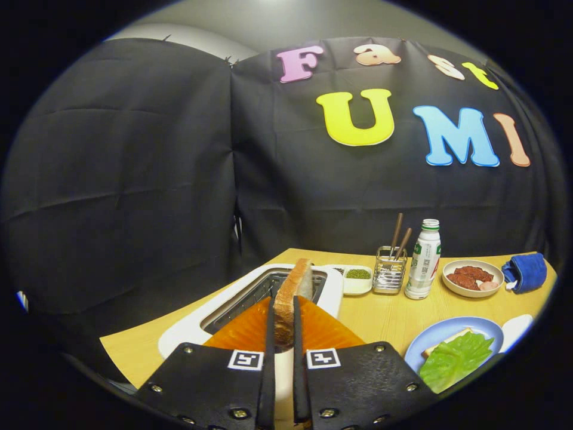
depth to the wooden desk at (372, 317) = 11.7 inches
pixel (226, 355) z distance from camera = 2.4 inches
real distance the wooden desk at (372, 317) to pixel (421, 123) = 32.2 inches
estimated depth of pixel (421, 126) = 22.7 inches
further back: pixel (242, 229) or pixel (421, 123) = pixel (242, 229)
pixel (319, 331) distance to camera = 3.5 inches
